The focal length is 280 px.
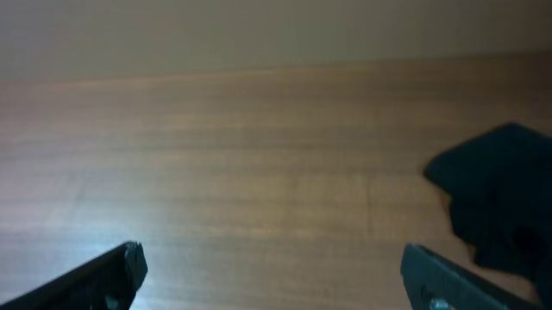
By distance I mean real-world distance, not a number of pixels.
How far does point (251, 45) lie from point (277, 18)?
0.076 m

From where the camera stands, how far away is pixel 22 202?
0.440m

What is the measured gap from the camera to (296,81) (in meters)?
0.559

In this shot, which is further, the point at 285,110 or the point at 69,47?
the point at 69,47

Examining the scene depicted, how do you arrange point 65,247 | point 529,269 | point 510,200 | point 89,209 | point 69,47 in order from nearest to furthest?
point 529,269 → point 510,200 → point 65,247 → point 89,209 → point 69,47

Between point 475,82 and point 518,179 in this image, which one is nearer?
point 518,179

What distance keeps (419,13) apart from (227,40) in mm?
358

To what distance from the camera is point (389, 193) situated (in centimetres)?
38.2

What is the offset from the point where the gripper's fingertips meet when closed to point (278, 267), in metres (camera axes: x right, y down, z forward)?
(0.006, 0.102, 0.241)

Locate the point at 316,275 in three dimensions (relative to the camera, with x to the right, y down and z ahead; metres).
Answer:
(0.050, 0.142, 0.326)

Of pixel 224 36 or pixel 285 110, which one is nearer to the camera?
pixel 285 110

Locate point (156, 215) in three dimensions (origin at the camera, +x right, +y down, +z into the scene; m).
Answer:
(-0.167, 0.088, 0.399)

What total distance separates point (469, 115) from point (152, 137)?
543mm

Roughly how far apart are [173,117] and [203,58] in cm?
15.2

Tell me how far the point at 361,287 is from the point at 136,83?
23.38 inches

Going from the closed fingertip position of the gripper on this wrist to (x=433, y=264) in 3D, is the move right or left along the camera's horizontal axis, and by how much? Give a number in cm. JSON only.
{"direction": "right", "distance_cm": 4.5}

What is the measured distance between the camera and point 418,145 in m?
0.429

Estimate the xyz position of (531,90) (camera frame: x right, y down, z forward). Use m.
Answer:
(0.442, -0.108, 0.475)

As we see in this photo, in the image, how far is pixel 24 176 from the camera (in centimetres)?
47.7

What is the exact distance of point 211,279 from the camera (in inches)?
13.20

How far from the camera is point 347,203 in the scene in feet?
1.245

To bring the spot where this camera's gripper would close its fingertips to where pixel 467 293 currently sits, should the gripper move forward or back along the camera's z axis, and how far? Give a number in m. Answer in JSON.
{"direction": "back", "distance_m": 0.029}

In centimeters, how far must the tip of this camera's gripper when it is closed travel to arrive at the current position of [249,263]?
26.8

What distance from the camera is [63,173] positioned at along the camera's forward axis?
471 mm

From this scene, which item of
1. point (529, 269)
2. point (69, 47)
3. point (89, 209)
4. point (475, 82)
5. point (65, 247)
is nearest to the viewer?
point (529, 269)

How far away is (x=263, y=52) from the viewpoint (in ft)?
1.874

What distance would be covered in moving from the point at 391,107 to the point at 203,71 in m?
0.397
